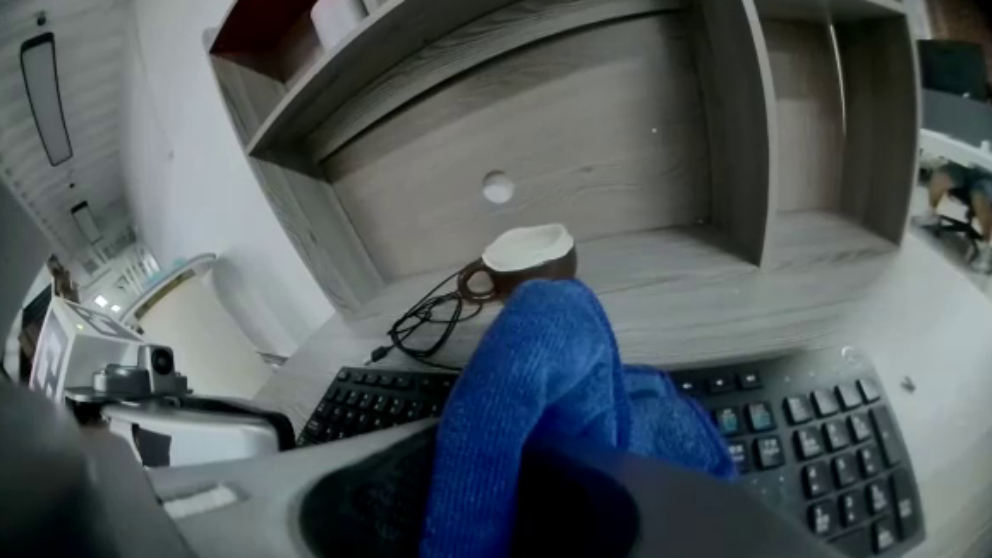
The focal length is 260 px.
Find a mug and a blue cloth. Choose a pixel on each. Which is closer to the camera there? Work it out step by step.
Mug: at (520, 254), depth: about 25.7 cm
Blue cloth: at (548, 376), depth: about 7.8 cm
Compare the depths: 7.8 < 25.7
Answer: blue cloth
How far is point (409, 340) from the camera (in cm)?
31.1
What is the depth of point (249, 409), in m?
0.105
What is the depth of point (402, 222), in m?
0.459
